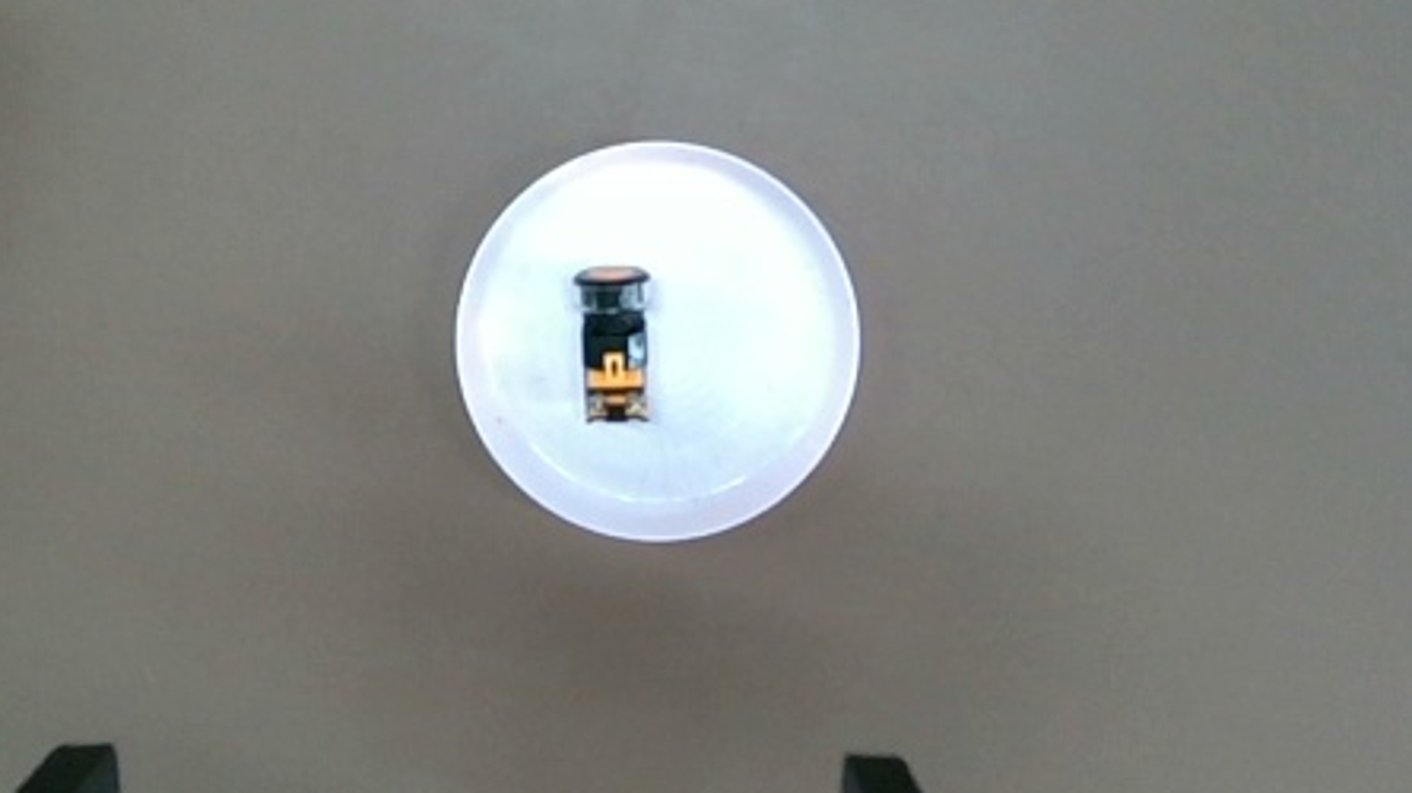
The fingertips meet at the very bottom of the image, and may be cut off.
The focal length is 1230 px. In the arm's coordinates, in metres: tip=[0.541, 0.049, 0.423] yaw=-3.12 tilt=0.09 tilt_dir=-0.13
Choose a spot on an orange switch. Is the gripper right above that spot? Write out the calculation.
Orange switch: at (613, 344)
Going straight down, the gripper lands at: (616, 382)
Gap right in the image ≈ -0.001 m
Gap up in the image ≈ 0.017 m
Image right, in the arm's axes = (cos(yaw), sin(yaw)) = (cos(-3.12), sin(-3.12)) = (-1.000, -0.022)
Image up, in the arm's axes = (-sin(yaw), cos(yaw)) = (0.022, -1.000)
Move = gap right · image right + gap up · image up = -0.001 · (-1.000, -0.022) + 0.017 · (0.022, -1.000) = (0.001, -0.017) m
Target = tip + move = (0.541, 0.049) + (0.001, -0.017) = (0.542, 0.032) m
Distance to move = √(0.001² + (-0.017)²) = 0.017 m
Lined up (within 0.02 m)? 0.017 < 0.02, so yes
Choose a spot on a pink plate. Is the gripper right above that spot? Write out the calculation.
Pink plate: at (753, 404)
Going straight down, the gripper lands at: (616, 382)
Gap right in the image ≈ 0.063 m
Gap up in the image ≈ -0.015 m
Image right, in the arm's axes = (cos(yaw), sin(yaw)) = (cos(-3.12), sin(-3.12)) = (-1.000, -0.022)
Image up, in the arm's axes = (-sin(yaw), cos(yaw)) = (0.022, -1.000)
Move = gap right · image right + gap up · image up = 0.063 · (-1.000, -0.022) + (-0.015) · (0.022, -1.000) = (-0.063, 0.014) m
Target = tip + move = (0.541, 0.049) + (-0.063, 0.014) = (0.478, 0.063) m
Distance to move = √((-0.063)² + 0.014²) = 0.065 m
Lined up (within 0.02 m)? 0.065 ≥ 0.02, so no
